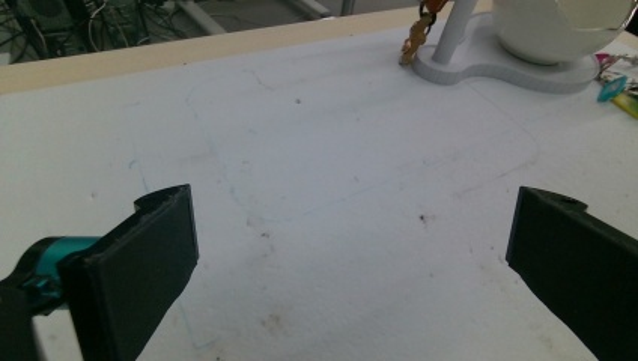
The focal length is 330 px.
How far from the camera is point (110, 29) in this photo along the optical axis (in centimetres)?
135.0

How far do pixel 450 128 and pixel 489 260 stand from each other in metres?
0.135

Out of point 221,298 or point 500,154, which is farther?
point 500,154

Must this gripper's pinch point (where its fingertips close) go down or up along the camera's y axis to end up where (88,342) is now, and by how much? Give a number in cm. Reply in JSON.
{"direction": "down", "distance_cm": 2.0}

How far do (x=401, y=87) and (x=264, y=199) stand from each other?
0.198 metres

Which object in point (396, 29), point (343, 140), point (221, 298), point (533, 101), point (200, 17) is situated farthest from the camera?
point (200, 17)

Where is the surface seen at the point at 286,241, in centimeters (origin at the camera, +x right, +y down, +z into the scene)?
(-2.2, 4.0, 21.7)

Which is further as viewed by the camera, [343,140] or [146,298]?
[343,140]

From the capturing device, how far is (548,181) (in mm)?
280

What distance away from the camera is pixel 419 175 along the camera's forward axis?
0.877 feet

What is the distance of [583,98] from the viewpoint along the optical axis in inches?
14.61

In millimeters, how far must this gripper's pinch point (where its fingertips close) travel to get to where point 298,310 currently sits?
106

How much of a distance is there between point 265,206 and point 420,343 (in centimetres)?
13.0

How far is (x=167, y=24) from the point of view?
1.536 m

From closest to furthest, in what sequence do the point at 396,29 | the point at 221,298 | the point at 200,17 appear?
1. the point at 221,298
2. the point at 396,29
3. the point at 200,17

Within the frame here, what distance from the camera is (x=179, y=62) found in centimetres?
34.1

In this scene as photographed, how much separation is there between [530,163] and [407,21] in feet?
0.969

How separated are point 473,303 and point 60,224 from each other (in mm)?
267

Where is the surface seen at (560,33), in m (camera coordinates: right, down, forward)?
(0.245, -0.149, 0.329)

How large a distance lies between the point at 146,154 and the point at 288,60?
177 millimetres

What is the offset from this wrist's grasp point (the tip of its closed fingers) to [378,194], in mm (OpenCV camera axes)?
(36, 3, 137)

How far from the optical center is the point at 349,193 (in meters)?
0.248

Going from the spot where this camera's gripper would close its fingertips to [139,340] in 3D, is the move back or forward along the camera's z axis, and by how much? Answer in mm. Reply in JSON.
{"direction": "back", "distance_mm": 52}

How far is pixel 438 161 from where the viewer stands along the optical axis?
0.918 ft

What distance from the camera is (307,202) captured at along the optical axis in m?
0.239

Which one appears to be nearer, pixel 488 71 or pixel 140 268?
pixel 140 268

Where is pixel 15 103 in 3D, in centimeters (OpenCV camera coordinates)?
(-25.1, -6.4, 26.8)
